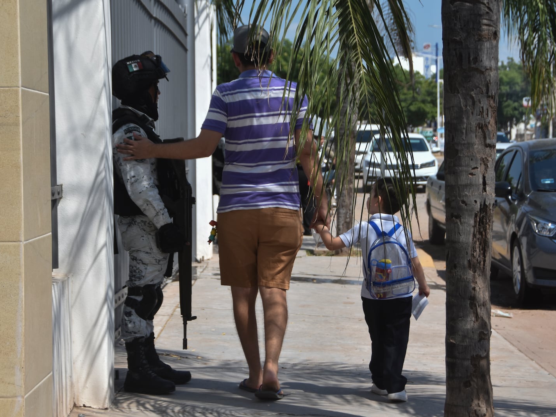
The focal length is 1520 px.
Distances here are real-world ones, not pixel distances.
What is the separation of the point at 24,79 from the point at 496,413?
371 centimetres

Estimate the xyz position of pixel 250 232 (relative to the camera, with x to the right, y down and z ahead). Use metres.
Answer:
(-0.15, 0.13, 8.41)

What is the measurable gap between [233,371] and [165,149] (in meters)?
2.38

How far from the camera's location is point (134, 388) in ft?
28.5

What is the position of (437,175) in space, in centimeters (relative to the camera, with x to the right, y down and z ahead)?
(266, -55, 2546)

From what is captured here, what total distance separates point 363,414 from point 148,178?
5.73ft

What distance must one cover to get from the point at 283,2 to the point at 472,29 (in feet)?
3.09

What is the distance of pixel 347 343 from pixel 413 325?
1785 millimetres

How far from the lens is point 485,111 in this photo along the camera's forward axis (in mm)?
6119

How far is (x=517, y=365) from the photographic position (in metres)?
11.3

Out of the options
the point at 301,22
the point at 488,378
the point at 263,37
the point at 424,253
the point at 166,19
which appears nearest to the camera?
the point at 301,22

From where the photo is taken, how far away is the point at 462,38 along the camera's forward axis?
6.14m

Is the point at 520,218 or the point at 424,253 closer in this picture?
the point at 520,218

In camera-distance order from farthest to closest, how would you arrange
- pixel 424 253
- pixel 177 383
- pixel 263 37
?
pixel 424 253 → pixel 177 383 → pixel 263 37

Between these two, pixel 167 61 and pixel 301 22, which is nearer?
pixel 301 22

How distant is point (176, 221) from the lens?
8.80m

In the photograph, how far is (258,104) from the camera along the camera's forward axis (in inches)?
328

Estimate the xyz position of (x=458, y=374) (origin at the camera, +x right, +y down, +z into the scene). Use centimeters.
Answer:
(76, 70, 645)

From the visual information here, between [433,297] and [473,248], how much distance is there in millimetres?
10467

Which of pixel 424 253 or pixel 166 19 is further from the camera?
pixel 424 253

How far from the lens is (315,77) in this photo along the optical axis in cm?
536

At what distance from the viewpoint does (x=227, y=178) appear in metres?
8.50

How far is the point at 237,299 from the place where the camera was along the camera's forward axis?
8585mm
